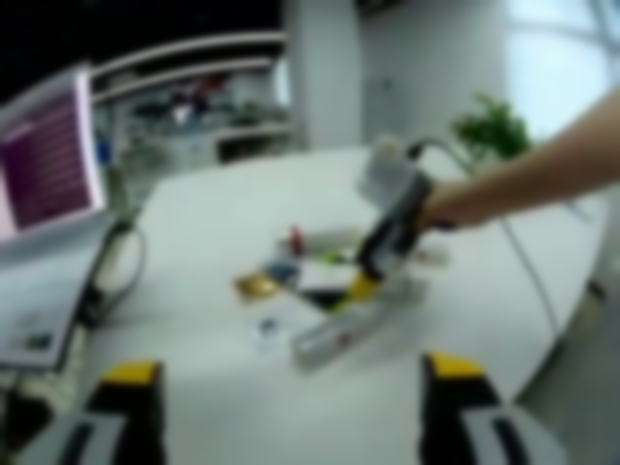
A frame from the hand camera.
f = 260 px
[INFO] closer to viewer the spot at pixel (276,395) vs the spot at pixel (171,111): The spot at pixel (276,395)
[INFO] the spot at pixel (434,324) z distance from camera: 0.296 m
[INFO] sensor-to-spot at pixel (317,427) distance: 0.192 m
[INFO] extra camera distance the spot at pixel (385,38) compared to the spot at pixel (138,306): 2.467 m
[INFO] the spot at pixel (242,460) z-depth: 0.158 m
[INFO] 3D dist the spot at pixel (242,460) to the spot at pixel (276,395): 0.081 m
